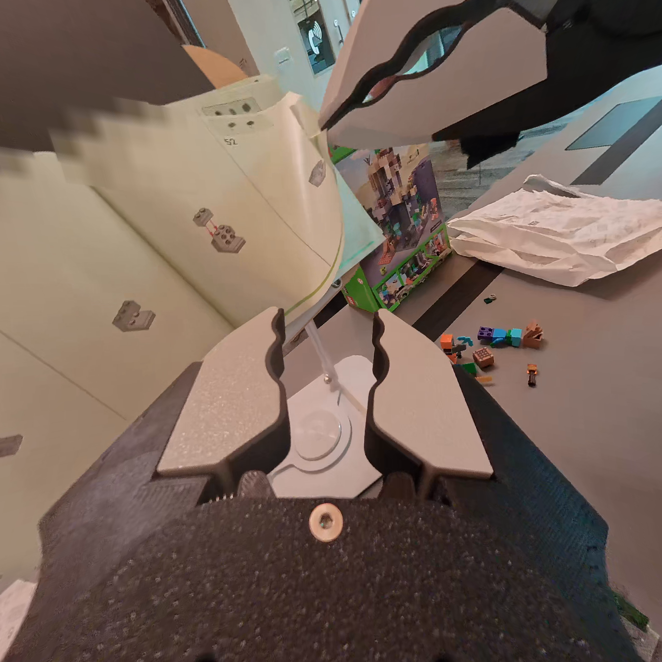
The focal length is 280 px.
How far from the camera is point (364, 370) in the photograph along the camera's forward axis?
38.7 centimetres

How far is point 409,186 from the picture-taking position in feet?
1.337

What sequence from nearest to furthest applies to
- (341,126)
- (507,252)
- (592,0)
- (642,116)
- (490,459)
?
(490,459) < (592,0) < (341,126) < (507,252) < (642,116)

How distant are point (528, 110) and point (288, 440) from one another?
14.8 centimetres

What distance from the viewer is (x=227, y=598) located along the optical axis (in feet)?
0.133

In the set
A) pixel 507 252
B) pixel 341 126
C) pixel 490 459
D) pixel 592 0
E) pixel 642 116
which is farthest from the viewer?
pixel 642 116

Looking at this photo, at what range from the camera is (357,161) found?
1.145 ft

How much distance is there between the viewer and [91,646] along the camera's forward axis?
0.119 feet

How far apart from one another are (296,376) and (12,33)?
397 mm

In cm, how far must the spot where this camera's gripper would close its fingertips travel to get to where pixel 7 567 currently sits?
22.4

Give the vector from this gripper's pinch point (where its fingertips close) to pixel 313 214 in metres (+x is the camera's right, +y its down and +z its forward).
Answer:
(-0.013, -0.085, 0.082)

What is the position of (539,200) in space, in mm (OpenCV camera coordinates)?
(359, -225, 480)

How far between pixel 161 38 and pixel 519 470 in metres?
0.347

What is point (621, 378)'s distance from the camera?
0.261 metres

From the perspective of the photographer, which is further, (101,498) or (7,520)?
(7,520)

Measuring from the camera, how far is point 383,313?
0.122 meters

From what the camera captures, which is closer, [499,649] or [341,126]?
[499,649]

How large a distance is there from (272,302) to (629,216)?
476 millimetres

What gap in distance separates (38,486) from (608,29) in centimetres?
31.6

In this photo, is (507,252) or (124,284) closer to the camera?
(124,284)

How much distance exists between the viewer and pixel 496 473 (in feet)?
0.201

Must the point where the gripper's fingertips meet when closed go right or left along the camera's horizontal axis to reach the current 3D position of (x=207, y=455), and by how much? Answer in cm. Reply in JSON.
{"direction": "left", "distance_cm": 2.7}

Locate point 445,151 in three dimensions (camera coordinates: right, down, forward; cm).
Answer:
(127.2, -200.1, 309.1)

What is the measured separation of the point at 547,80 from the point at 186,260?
0.702 feet

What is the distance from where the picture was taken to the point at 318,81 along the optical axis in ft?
13.381

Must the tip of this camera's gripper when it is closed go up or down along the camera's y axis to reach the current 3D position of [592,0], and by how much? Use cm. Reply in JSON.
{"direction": "up", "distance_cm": 9.4}

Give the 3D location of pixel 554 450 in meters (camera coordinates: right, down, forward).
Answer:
(0.195, 0.104, 0.243)
